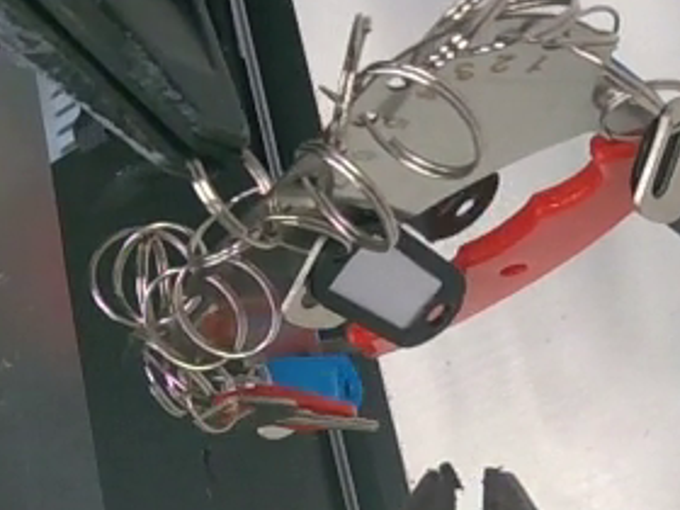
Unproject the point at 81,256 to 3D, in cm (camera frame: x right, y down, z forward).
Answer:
(-13.1, 0.2, 51.4)

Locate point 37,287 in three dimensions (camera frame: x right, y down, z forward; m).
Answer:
(-0.158, 0.019, 0.530)

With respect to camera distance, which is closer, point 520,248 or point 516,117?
point 516,117

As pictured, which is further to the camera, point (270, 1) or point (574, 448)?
point (270, 1)

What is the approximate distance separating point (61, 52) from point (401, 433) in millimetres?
269

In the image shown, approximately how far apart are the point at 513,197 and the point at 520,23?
236 millimetres

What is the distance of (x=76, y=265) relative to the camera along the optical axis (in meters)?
0.515

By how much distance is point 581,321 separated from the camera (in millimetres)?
360

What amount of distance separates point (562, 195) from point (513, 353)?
18.6 cm

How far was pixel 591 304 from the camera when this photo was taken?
0.359 m

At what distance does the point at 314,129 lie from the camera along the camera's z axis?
1.496 feet

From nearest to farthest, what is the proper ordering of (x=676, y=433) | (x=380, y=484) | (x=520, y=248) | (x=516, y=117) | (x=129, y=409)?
(x=516, y=117), (x=520, y=248), (x=676, y=433), (x=380, y=484), (x=129, y=409)

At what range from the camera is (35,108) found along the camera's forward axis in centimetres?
56.3

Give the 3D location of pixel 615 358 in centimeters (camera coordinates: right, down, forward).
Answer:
(10.5, 3.9, 34.9)

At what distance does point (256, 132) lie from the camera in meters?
0.474

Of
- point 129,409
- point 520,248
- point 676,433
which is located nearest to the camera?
point 520,248

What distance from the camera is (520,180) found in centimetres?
38.4

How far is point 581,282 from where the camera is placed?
363 mm

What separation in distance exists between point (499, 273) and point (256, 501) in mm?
250

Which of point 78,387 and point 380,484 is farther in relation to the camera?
point 78,387

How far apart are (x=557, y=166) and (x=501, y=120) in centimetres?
22.5

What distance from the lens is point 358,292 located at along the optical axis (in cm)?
18.1

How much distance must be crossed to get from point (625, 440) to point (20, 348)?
334 millimetres
